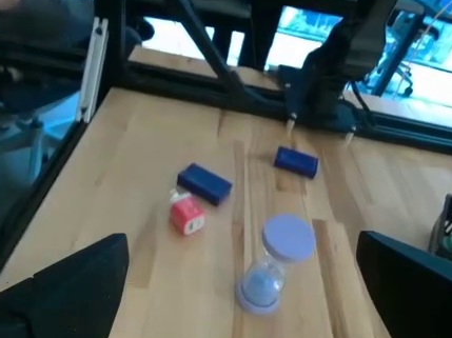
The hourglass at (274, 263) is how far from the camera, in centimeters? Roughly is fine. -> 28 centimeters.
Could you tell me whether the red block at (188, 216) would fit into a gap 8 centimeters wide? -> Yes.
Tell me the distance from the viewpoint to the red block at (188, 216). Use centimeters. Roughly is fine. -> 37 centimeters.
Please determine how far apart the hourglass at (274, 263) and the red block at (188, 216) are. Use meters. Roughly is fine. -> 0.12 meters.
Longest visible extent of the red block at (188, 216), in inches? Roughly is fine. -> 2 inches.
